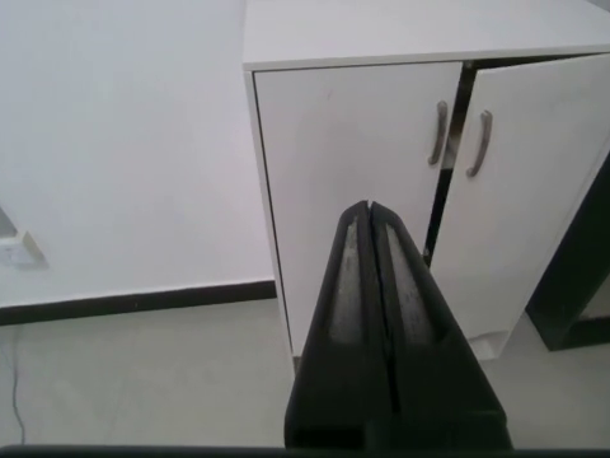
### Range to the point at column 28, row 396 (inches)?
around 43.8 in

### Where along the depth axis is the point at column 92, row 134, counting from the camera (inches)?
around 34.6 in

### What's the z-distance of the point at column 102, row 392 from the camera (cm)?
around 110.6 cm

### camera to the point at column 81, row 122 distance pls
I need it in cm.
around 86.0 cm

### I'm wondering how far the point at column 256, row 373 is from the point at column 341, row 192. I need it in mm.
around 680 mm

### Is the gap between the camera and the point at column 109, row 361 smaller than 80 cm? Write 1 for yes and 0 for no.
0

